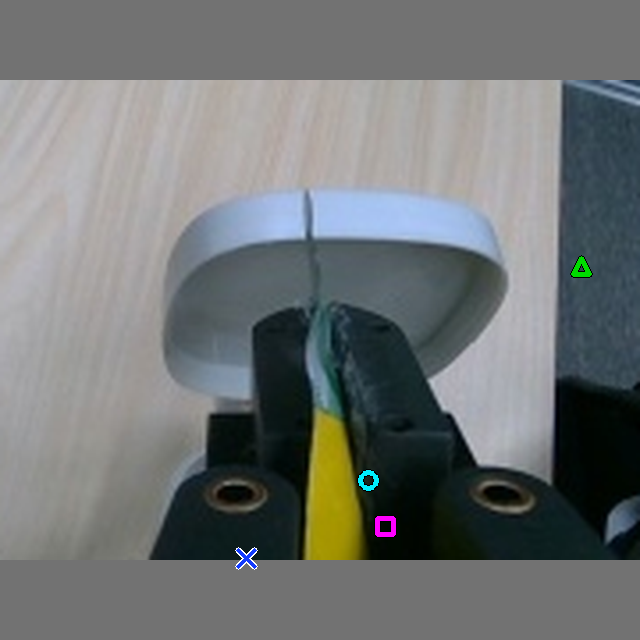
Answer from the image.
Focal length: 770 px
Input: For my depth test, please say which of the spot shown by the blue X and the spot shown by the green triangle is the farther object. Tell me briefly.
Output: Farther: the spot shown by the green triangle
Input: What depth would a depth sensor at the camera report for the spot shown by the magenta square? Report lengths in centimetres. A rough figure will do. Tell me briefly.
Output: Maybe 8 centimeters.
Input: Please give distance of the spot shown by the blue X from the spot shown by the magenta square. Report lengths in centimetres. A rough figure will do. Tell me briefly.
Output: About 2 centimeters, straight-line.
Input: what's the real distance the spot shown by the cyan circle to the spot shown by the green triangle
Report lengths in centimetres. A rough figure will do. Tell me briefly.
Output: 124 centimeters
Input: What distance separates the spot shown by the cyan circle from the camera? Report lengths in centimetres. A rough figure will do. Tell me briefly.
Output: Approximately 8 centimeters.
